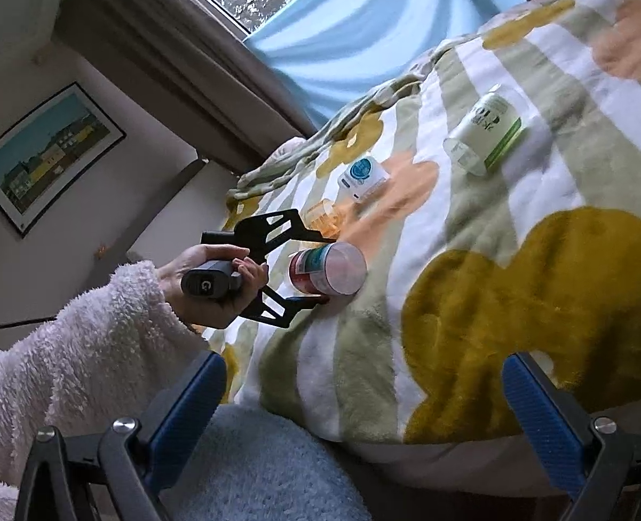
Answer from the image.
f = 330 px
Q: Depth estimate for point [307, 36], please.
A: approximately 120.3 centimeters
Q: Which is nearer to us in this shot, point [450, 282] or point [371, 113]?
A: point [450, 282]
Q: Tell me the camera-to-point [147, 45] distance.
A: approximately 122.6 centimeters
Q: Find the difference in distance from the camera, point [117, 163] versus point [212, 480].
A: approximately 110.1 centimeters
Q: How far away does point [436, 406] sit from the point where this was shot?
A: approximately 24.0 centimeters
